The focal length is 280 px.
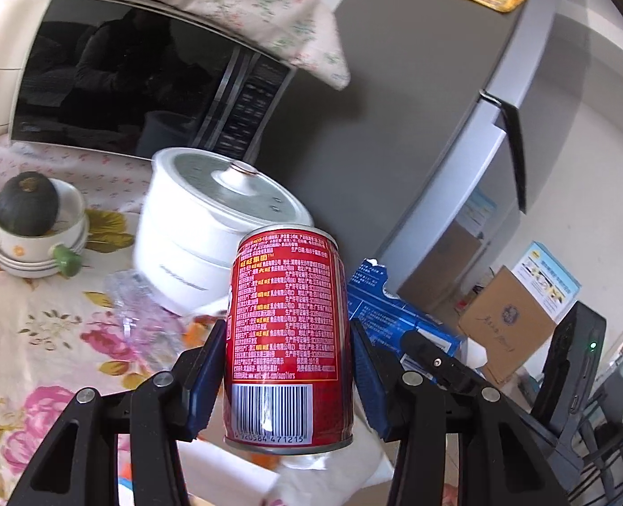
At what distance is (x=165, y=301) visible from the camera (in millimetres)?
321

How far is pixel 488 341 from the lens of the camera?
837mm

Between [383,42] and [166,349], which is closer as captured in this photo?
[166,349]

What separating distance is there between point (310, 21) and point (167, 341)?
0.54 meters

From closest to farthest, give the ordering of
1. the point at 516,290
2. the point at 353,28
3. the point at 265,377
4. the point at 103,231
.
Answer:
the point at 265,377
the point at 103,231
the point at 353,28
the point at 516,290

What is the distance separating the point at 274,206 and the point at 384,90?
0.36 meters

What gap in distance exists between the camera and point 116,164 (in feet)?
1.26

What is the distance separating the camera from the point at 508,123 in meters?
0.33

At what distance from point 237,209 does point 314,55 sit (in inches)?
12.12

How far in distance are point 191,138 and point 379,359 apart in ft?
1.51

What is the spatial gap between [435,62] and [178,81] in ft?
1.53

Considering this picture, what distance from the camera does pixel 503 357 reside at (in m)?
0.77

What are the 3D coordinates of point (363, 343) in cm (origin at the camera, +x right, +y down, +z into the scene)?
(2.0, 3.3, 9.8)

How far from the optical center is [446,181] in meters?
0.40

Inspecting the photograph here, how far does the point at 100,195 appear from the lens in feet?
1.31

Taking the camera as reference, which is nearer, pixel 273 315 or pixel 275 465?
pixel 273 315

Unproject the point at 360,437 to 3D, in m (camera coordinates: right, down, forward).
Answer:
(0.077, 0.264, 0.330)

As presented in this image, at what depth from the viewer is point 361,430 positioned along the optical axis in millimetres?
340

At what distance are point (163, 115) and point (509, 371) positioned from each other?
3.960 ft

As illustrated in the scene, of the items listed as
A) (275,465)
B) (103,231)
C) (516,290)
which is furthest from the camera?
(516,290)

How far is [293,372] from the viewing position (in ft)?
0.27

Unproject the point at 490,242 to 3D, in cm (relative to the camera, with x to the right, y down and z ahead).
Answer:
(54.4, -3.5, 71.0)

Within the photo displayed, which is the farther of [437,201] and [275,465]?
[437,201]
